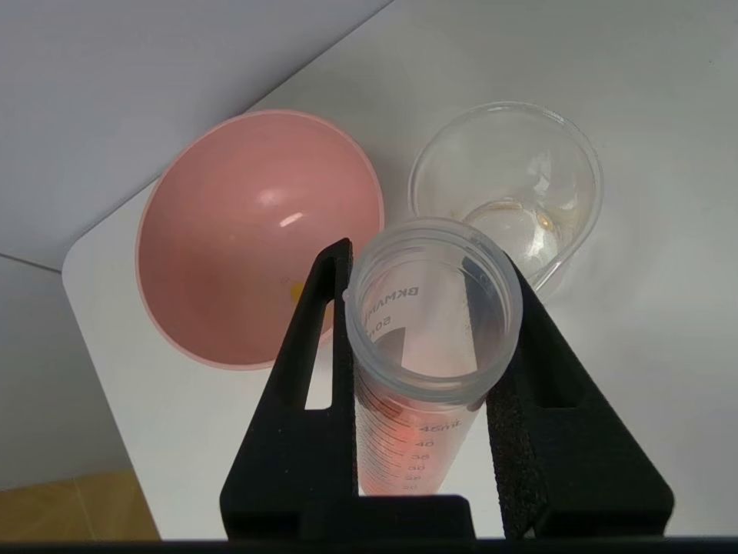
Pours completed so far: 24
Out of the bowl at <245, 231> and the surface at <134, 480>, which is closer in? The bowl at <245, 231>.
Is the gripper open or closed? The gripper is closed around a clear tube.
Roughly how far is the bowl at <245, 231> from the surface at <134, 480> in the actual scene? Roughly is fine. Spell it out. One thousand eighty-four millimetres.
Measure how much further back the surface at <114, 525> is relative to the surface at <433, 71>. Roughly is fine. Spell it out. Eight hundred one millimetres.
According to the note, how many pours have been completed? 24 pours have been completed.
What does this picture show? A black gripper holds a clear tube with measurement markings above a white surface, with a pink bowl and a clear cup nearby.
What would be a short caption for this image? Gripper holding a clear graduated tube
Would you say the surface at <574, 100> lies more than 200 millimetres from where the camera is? Yep.
